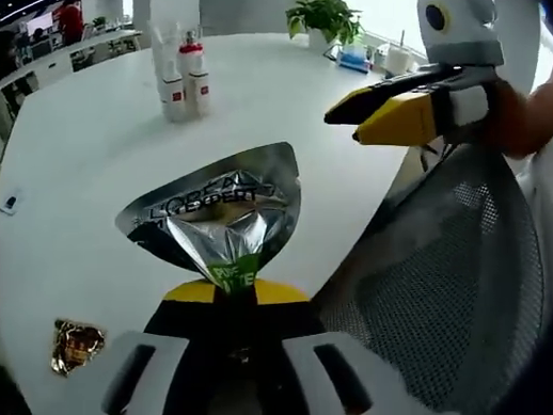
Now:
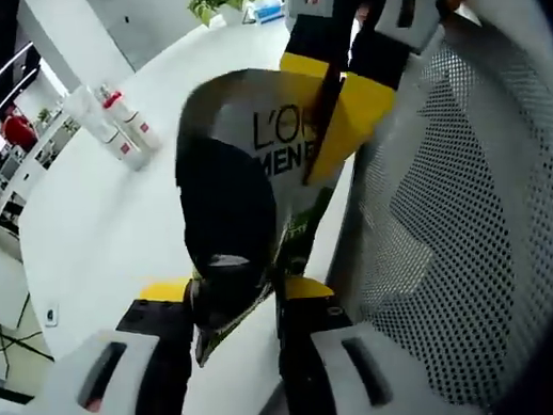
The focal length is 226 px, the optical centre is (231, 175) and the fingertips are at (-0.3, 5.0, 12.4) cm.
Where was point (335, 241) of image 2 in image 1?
[323, 283]
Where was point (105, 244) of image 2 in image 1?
[105, 169]
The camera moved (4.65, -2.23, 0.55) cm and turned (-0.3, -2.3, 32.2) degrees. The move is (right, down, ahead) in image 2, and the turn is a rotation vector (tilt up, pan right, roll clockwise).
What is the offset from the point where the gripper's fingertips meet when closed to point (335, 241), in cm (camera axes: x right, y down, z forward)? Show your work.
In image 1: (323, 283)
Lens distortion: too large to triangulate
Estimated depth ≈ 17.8 cm
Right of the camera ≈ 9.2 cm
Down from the camera ≈ 5.8 cm
Offset = (right, down, depth) - fingertips = (9.2, 5.8, 17.8) - (-0.3, 5.0, 12.4) = (9.5, 0.8, 5.4) cm
Is that point where the fingertips would close? no
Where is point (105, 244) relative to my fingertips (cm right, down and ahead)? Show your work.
In image 1: (105, 169)
Lens distortion: too large to triangulate
Estimated depth ≈ 30.2 cm
Right of the camera ≈ -19.7 cm
Down from the camera ≈ 10.9 cm
Offset = (right, down, depth) - fingertips = (-19.7, 10.9, 30.2) - (-0.3, 5.0, 12.4) = (-19.4, 5.9, 17.8) cm
Is that point where the fingertips would close? no
